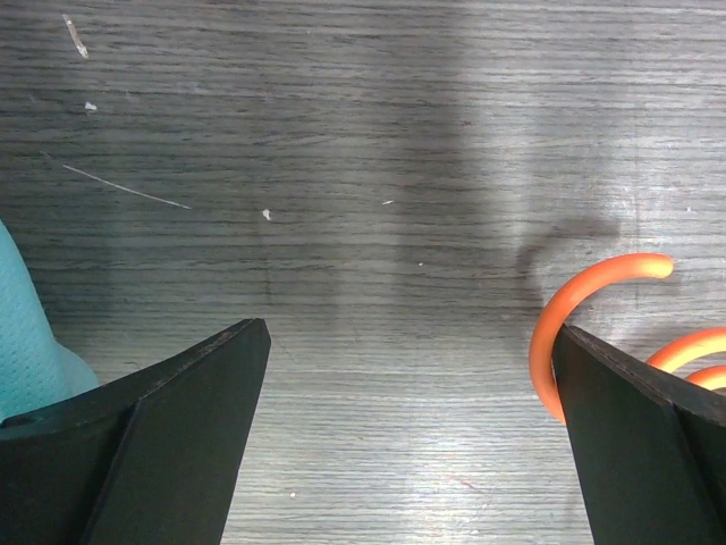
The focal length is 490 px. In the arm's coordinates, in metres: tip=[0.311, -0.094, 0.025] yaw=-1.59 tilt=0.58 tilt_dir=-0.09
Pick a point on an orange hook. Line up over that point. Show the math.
Orange hook: at (587, 290)
Going straight down, the gripper lands at: (405, 318)
Error right in the image ≈ 0.052 m
Error up in the image ≈ 0.016 m
Image right, in the arm's axes = (cos(yaw), sin(yaw)) = (cos(-1.59), sin(-1.59)) = (-0.019, -1.000)
Image up, in the arm's axes = (-sin(yaw), cos(yaw)) = (1.000, -0.019)
Move = error right × image right + error up × image up = 0.052 × (-0.019, -1.000) + 0.016 × (1.000, -0.019) = (0.015, -0.052) m
New position = tip + move = (0.311, -0.094) + (0.015, -0.052) = (0.326, -0.146) m
Distance to move = √(0.015² + (-0.052)²) = 0.054 m
Lined up already (within 0.02 m)? 0.054 ≥ 0.02, so no
